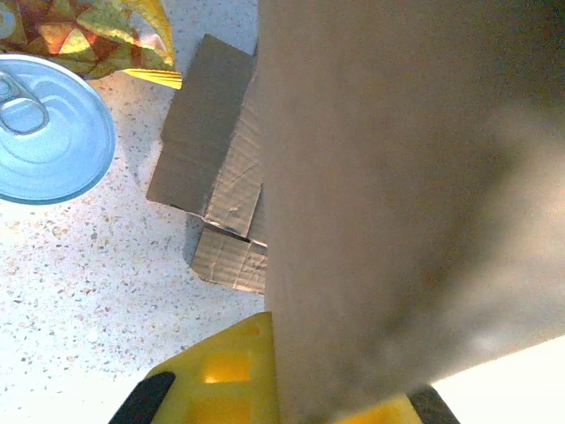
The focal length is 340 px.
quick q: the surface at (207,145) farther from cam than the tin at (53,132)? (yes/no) Yes.
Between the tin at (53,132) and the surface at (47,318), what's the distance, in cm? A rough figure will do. 13 cm.
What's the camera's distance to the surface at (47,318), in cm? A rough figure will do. 23 cm.
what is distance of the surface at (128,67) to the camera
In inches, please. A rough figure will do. 9 in.
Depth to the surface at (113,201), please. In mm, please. 253 mm.
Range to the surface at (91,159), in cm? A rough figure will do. 19 cm.
